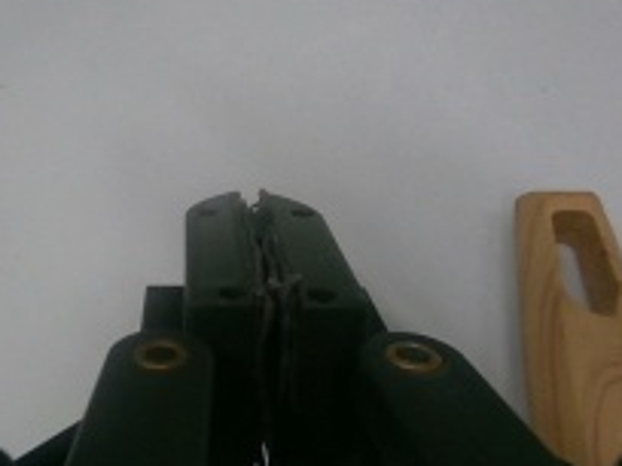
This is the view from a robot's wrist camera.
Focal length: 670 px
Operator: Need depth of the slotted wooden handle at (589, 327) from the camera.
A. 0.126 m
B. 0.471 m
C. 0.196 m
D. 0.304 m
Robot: A. 0.126 m
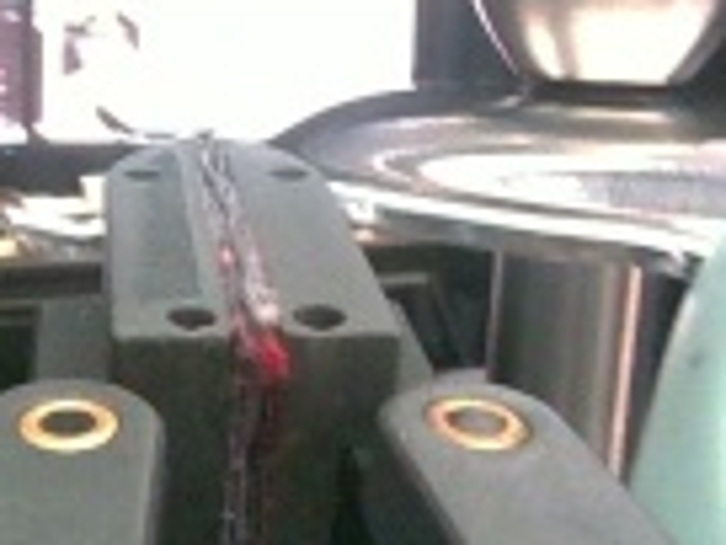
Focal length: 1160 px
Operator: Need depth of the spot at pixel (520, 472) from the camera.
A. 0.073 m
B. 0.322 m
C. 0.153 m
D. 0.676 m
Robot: A. 0.073 m
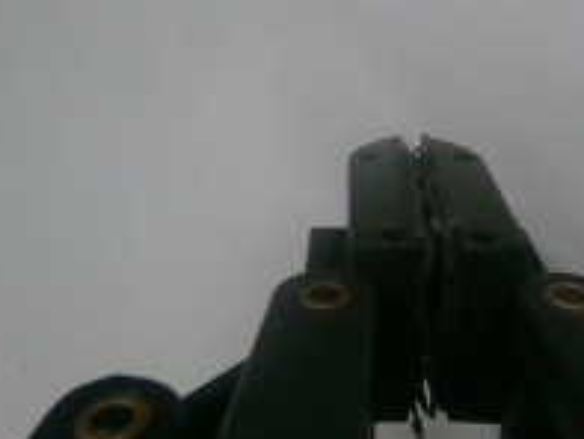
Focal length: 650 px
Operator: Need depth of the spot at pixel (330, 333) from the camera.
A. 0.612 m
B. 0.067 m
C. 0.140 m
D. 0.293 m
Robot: B. 0.067 m
